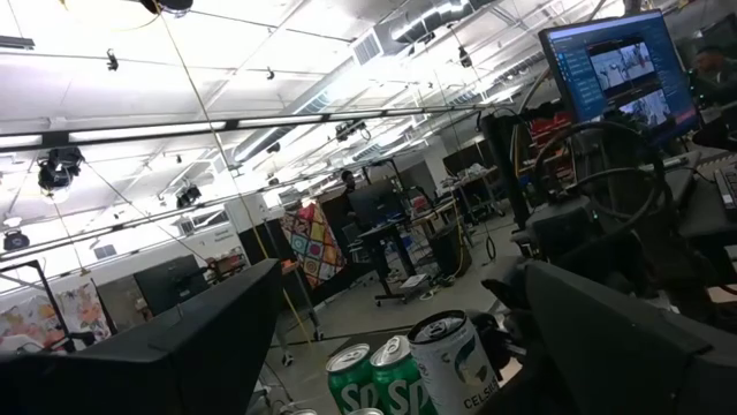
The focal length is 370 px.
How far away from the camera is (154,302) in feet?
9.313

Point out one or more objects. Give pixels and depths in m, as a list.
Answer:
- computer monitor (615, 70): 1.040 m

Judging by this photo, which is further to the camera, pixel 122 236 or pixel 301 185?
pixel 301 185

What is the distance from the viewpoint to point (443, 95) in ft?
17.562

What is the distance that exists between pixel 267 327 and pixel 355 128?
5.476 m

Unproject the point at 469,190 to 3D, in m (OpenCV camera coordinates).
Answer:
(1.414, -0.292, 5.414)

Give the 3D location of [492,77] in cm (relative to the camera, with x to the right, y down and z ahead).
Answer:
(171.5, -189.2, 528.7)

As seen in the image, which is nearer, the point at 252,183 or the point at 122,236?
the point at 122,236

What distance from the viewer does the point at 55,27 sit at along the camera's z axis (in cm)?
240.4

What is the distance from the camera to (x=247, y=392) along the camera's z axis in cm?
8.5

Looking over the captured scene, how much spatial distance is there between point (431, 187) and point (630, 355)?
543.5 centimetres

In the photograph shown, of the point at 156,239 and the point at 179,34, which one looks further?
the point at 156,239

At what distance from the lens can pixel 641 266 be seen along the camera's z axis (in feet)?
1.246

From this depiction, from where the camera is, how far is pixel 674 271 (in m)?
0.602

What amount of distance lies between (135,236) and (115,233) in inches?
8.38

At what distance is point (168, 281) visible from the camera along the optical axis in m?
3.015

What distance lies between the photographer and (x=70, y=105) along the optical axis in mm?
3129

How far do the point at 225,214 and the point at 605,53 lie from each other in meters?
4.837
